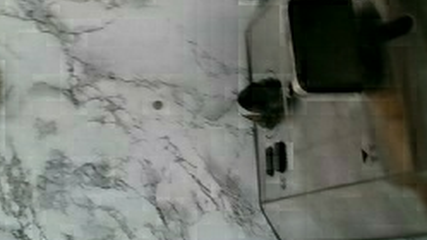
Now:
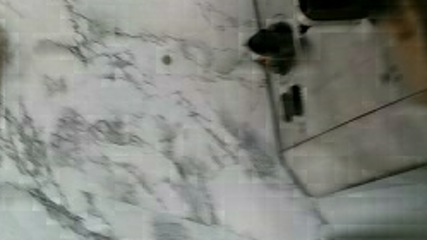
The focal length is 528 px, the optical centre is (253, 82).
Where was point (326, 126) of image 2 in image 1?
[307, 187]
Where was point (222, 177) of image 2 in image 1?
[202, 223]
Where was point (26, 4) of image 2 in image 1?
[23, 45]
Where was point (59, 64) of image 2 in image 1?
[51, 106]
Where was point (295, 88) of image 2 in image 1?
[281, 144]
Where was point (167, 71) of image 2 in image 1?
[156, 116]
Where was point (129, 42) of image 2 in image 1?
[122, 86]
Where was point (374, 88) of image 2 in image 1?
[355, 162]
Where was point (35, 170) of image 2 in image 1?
[19, 211]
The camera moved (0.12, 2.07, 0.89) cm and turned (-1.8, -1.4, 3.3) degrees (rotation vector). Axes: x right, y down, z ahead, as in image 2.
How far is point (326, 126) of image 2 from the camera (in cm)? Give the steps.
Match in image 1: (307, 187)
Lens distortion: small
Without the rotation = (307, 187) rotated by (1.8, 1.4, -3.3) degrees = (325, 167)
Shift in y = 167 - 126 = 41 px
Pixels from centre = 167 - 82 = 85 px
Depth = (focal length × move down - pixels from centre × move ahead) / shift = (528 × 2.07 - 85 × 0.89) / 41 = (1092.96 - 75.65) / 41 = 1017.31 / 41 = 24.8 cm
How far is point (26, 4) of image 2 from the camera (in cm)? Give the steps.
Match in image 1: (23, 45)
Lens distortion: small
Without the rotation = (23, 45) rotated by (1.8, 1.4, -3.3) degrees = (35, 42)
Shift in y = 42 - 4 = 38 px
Pixels from centre = 42 - 82 = -40 px
Depth = (focal length × move down - pixels from centre × move ahead) / shift = (528 × 2.07 - (-40) × 0.89) / 38 = (1092.96 - (-35.6)) / 38 = 1128.56 / 38 = 29.7 cm
